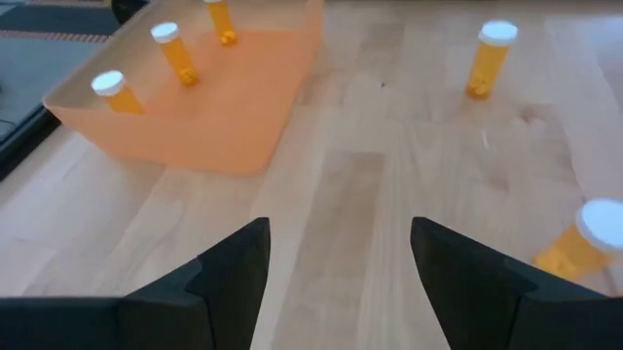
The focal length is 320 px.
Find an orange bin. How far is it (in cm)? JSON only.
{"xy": [208, 127], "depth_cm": 21.3}
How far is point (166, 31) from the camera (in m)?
0.308
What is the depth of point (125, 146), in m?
0.269
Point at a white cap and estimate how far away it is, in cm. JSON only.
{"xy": [498, 32], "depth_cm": 24.8}
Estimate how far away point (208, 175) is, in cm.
27.0
